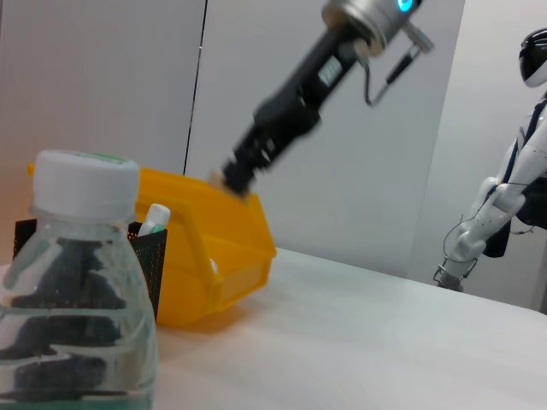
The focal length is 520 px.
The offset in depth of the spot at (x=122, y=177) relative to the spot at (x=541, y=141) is -60.0 in.
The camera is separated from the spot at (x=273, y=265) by 29.2 in.
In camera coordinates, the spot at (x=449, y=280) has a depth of 78.4 in.
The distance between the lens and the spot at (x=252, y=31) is 33.1 in.
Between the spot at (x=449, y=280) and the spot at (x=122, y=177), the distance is 78.4 in.
